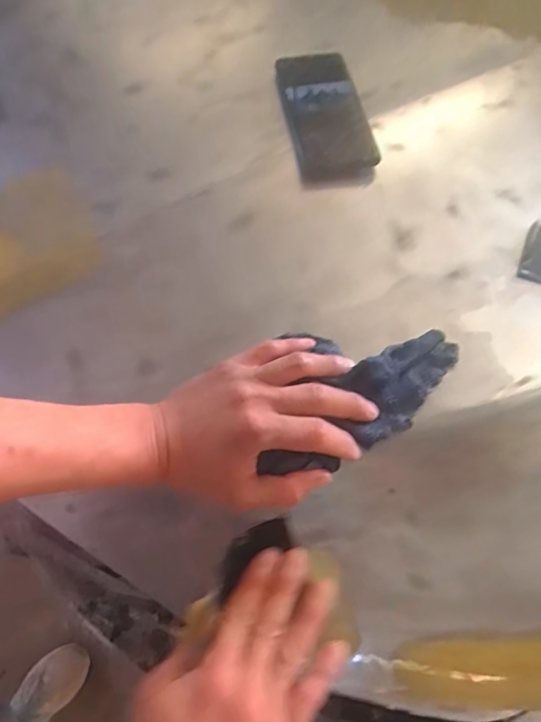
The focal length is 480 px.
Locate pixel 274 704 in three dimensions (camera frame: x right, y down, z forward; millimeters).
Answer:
(3, 226, 315)

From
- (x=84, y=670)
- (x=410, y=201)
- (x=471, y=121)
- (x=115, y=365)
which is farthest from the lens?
(x=84, y=670)

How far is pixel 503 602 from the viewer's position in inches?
13.94

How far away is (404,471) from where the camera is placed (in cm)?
37.2

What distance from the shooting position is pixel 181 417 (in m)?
0.345

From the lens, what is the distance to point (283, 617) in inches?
13.63

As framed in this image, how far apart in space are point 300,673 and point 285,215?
0.372m

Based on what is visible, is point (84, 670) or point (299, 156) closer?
point (299, 156)

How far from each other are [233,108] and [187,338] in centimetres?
27.6

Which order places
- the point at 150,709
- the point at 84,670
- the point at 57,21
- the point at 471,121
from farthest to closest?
the point at 84,670 > the point at 57,21 > the point at 471,121 > the point at 150,709

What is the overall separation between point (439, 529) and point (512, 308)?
0.199 meters

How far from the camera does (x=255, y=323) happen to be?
1.383 feet

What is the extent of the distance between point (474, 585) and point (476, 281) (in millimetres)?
254

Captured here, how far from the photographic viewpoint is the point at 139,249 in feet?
1.449

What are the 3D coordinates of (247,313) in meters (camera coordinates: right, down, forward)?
(-0.020, -0.043, 0.425)

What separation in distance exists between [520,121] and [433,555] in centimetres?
46.5

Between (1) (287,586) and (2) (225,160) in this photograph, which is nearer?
(1) (287,586)

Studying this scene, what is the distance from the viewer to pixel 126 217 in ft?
1.492

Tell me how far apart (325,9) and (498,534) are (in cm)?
62.2

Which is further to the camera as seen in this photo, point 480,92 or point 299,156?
point 480,92

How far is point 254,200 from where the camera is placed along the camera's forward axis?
1.506ft

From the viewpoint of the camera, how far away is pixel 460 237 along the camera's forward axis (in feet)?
1.496

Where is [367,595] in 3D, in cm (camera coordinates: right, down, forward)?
(7.3, 17.8, 36.2)
